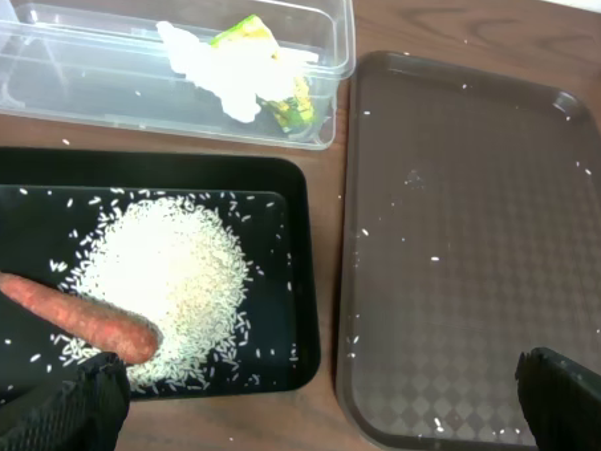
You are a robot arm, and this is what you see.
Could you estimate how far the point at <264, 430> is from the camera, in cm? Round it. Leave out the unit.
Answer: 31
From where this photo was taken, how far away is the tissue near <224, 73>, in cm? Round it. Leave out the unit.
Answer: 34
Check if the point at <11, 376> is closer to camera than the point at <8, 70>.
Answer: Yes
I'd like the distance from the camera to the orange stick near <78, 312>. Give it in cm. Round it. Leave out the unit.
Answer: 30
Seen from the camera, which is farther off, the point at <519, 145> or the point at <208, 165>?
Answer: point at <519, 145>
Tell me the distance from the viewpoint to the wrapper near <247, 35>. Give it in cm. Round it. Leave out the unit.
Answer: 42
